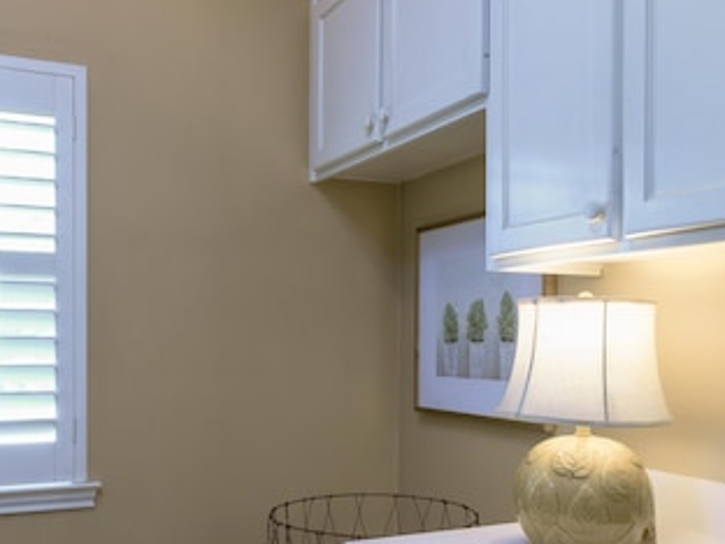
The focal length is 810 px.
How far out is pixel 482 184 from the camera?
90.8 inches

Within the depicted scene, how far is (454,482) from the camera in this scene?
94.8 inches

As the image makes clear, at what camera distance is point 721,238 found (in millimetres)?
1223

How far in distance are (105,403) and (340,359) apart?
760 millimetres

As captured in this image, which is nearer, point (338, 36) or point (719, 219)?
point (719, 219)

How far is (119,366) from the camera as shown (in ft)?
7.66

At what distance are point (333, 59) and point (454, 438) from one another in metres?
1.19

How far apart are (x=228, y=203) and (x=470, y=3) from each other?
1040mm

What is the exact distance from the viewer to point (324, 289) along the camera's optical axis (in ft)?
8.68

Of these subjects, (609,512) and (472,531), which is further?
(472,531)

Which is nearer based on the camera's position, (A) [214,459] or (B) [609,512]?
(B) [609,512]

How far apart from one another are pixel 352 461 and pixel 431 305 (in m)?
0.59

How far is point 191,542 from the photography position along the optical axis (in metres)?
2.39

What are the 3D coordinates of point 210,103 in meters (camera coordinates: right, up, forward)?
(-0.47, 0.51, 2.53)

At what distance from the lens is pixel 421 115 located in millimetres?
1964

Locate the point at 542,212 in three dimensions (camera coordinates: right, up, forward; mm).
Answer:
(340, 108, 1552)

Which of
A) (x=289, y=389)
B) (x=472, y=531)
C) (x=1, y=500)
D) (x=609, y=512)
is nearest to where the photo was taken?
(x=609, y=512)

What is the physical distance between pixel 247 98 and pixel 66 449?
1.19 meters

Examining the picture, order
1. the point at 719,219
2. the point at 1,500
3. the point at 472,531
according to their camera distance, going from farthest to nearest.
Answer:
the point at 1,500
the point at 472,531
the point at 719,219

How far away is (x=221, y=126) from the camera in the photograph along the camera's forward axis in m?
2.53

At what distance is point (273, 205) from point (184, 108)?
15.4 inches

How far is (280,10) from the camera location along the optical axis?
264 centimetres

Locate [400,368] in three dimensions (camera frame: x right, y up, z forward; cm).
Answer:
(13, -33, 273)
